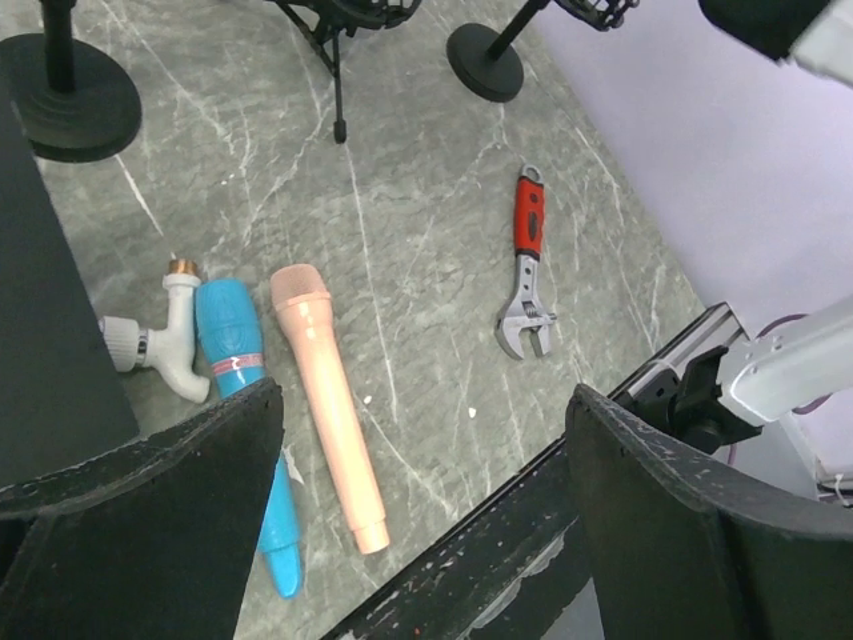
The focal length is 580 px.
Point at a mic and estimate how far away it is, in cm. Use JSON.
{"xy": [301, 299], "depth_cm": 45.1}
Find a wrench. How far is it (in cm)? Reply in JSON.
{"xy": [525, 314], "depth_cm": 61.1}
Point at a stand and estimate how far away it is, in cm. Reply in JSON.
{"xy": [73, 90], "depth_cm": 44.3}
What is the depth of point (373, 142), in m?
0.599
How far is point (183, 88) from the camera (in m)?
0.510
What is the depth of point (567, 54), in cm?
84.0
